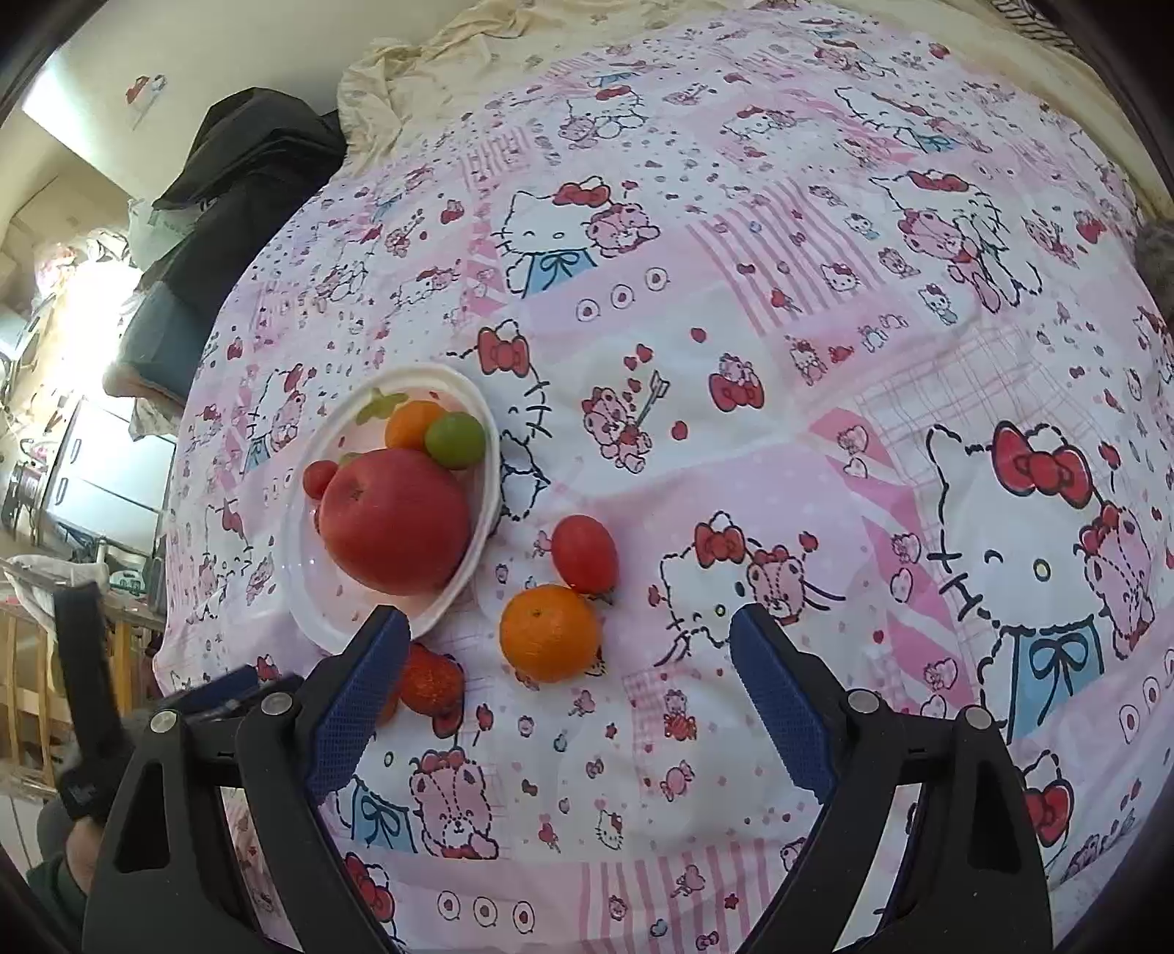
<question>Which item is narrower across in real life, the tangerine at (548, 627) or the red apple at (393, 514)?</question>
<answer>tangerine</answer>
<question>Ignoring horizontal offset, is the strawberry at (430, 684) down or up from the red apple in the frame?</question>
<answer>down</answer>
<question>From the tangerine at (548, 627) to the strawberry at (430, 684): what is the 3D move in camera-relative left/right, up/down and forward/back? (in metres)</question>
<answer>left 0.059; down 0.038; forward 0.019</answer>
<question>With the gripper camera fixed, should the red apple be shifted right or left to centre it horizontally?</question>
<answer>right</answer>
